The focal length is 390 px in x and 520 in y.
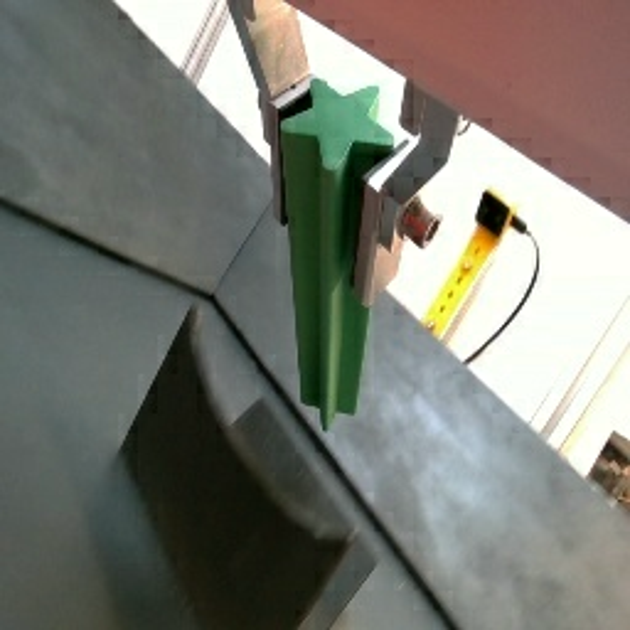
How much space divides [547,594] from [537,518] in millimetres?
53

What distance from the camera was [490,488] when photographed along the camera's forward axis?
38.6 cm

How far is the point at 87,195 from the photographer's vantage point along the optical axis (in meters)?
0.37

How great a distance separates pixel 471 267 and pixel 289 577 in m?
0.48

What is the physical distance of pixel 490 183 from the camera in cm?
58.5

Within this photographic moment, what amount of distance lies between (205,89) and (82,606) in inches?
37.34

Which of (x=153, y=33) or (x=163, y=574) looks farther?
(x=153, y=33)

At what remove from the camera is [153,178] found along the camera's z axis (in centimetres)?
43.4

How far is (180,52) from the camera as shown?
996 millimetres

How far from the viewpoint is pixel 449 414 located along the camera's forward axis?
432 mm

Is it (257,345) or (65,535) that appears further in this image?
(257,345)

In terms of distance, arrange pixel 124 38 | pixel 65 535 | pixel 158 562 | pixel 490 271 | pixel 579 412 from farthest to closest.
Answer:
pixel 490 271
pixel 579 412
pixel 124 38
pixel 158 562
pixel 65 535

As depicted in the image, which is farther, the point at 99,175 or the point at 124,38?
the point at 124,38

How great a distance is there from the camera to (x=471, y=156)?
60.3 centimetres

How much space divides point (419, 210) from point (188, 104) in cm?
46.1

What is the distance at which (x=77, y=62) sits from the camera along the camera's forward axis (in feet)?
1.20

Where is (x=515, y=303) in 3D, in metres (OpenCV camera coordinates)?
(0.299, -0.015, 0.550)

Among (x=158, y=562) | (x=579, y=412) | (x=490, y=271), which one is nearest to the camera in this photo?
(x=158, y=562)

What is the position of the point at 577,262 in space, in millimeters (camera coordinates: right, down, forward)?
(367, -57, 520)

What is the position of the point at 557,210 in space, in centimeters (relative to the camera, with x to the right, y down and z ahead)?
(35.6, -11.5, 54.4)

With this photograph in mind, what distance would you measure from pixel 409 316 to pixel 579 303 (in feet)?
0.75

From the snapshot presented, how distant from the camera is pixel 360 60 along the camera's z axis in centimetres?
74.3

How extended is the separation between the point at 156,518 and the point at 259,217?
0.46 metres
